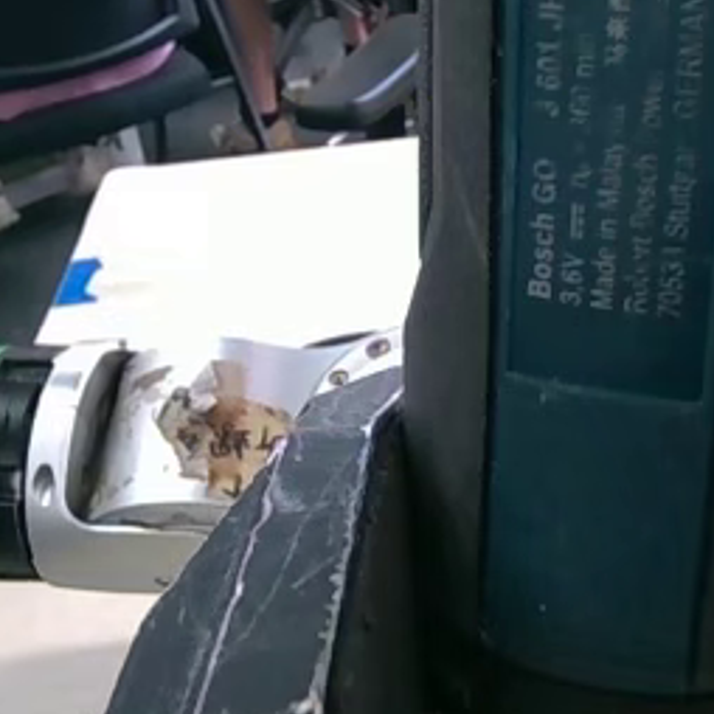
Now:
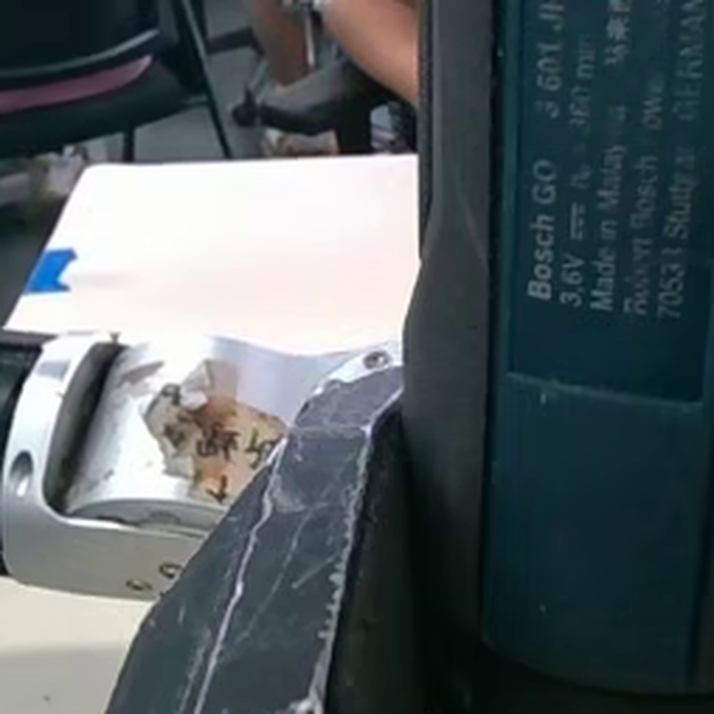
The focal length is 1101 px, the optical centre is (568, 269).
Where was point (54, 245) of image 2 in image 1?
[79, 256]
